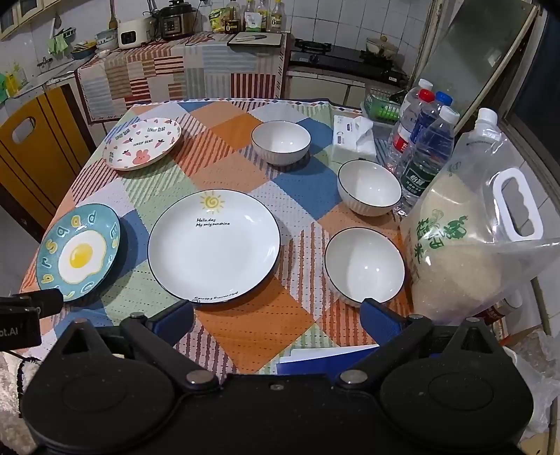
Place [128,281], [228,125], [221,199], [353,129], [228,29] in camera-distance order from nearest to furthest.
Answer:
[128,281] < [221,199] < [353,129] < [228,125] < [228,29]

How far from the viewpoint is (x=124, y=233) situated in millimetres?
413

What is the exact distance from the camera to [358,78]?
1211 mm

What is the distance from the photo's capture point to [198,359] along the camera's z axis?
0.31 metres

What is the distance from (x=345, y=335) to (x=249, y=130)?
50.1 cm

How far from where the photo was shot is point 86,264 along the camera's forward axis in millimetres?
364

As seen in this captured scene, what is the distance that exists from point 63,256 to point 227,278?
0.33 meters

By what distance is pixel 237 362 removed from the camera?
31.4 cm

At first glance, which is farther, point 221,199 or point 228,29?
point 228,29

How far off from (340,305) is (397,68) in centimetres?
159.5

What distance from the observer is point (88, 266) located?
36.2 cm

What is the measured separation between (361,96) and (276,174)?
1.16 m

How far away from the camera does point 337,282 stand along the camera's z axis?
1.195 feet

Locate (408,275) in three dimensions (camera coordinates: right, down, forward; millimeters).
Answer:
(201, 48, 361)

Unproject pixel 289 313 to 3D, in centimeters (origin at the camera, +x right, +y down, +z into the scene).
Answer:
(1.9, 9.8, 35.6)

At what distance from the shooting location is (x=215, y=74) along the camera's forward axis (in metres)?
1.20

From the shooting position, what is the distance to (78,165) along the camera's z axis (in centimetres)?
64.9

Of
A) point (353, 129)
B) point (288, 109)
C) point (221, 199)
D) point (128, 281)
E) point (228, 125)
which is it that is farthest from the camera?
point (288, 109)

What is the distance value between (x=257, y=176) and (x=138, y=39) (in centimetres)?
151.0

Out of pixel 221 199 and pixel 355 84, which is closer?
pixel 221 199

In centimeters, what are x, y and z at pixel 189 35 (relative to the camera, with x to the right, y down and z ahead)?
(-54.5, -131.4, 118.8)

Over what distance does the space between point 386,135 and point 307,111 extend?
0.23 metres

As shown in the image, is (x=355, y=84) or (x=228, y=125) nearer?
(x=228, y=125)
